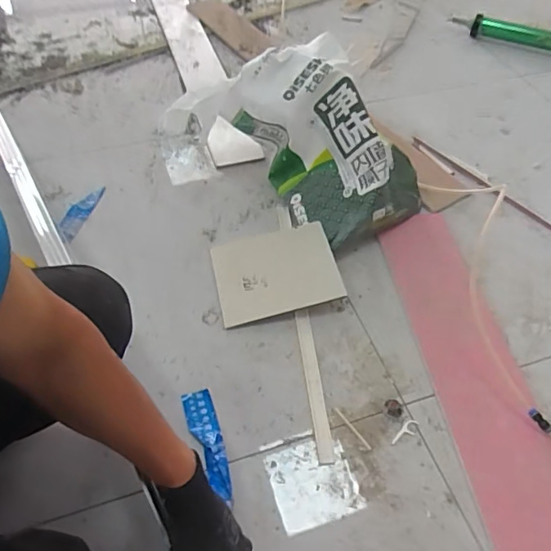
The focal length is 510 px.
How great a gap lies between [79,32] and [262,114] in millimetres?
665

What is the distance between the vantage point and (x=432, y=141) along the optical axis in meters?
1.20

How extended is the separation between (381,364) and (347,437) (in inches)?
5.64

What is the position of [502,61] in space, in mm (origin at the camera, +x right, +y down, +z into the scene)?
(638, -601, 1435)

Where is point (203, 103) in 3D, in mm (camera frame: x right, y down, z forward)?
(-132, -318, 943)

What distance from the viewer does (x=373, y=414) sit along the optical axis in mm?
786

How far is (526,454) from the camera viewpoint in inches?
29.25

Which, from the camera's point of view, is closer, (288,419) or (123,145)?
(288,419)

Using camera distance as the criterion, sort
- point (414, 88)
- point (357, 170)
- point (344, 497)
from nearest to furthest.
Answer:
point (344, 497), point (357, 170), point (414, 88)

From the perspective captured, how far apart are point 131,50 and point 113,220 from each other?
0.55 m

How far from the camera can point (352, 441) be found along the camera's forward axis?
759 mm

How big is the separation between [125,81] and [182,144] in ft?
0.91

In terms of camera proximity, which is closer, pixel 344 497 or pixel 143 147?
pixel 344 497

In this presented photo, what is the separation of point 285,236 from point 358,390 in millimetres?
322

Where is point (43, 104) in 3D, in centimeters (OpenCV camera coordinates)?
(-52.0, -38.4, 114.4)

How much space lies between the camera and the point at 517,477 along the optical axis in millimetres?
722

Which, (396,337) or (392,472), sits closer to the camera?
(392,472)

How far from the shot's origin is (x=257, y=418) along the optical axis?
0.77 meters

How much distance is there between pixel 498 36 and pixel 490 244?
0.83 meters

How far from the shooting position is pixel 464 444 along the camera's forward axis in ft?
2.49

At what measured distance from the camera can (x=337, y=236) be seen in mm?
974

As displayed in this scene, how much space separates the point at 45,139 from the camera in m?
1.07

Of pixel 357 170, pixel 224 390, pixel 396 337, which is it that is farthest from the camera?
pixel 357 170
